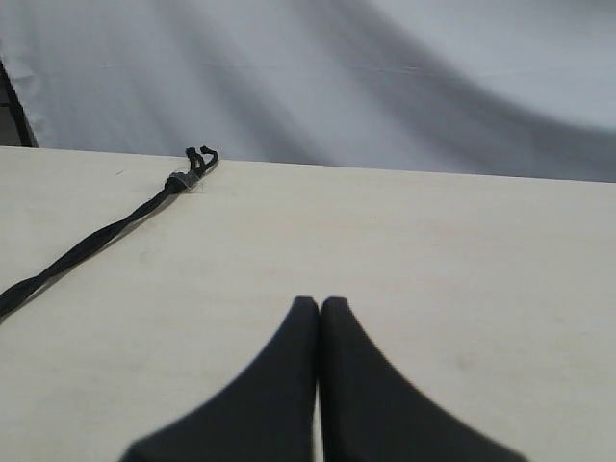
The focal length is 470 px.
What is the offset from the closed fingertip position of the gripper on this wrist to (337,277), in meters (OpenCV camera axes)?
(0.028, 0.031, 0.349)

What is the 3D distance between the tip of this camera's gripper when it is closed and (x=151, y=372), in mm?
290

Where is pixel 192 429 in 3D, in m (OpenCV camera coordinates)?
(-0.015, 0.028, 0.061)

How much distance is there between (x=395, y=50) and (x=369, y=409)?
0.922 m

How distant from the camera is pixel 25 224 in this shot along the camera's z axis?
577mm

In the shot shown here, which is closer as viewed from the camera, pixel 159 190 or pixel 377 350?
pixel 377 350

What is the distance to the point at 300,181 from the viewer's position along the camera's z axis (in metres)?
0.674

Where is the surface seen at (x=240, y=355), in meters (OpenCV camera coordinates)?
(-0.054, 0.115, 0.381)

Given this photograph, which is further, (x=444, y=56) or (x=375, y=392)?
(x=444, y=56)

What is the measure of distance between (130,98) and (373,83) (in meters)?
0.570

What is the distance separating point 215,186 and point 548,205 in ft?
1.429

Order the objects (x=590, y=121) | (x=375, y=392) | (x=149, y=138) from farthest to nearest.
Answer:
(x=149, y=138), (x=590, y=121), (x=375, y=392)

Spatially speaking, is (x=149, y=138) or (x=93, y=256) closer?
(x=93, y=256)

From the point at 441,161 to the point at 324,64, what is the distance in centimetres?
31.1

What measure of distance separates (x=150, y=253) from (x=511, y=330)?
14.31 inches

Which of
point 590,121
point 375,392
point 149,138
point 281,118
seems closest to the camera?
point 375,392

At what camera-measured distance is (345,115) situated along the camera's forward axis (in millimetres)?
994

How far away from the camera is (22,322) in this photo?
42.0 centimetres

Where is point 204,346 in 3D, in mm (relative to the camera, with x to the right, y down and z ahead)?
(-85, 110, 390)

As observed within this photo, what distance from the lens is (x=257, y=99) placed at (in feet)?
3.363

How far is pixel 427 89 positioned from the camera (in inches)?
36.67

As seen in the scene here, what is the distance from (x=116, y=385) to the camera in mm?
357

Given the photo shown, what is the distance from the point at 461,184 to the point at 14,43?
1096mm

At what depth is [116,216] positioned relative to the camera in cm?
59.2

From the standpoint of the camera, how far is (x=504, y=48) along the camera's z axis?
867 mm

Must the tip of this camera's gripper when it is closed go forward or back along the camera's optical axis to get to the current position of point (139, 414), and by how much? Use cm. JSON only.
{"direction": "forward", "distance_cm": 21.4}

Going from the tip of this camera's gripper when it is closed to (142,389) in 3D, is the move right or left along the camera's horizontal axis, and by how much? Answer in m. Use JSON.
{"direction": "left", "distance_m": 0.123}
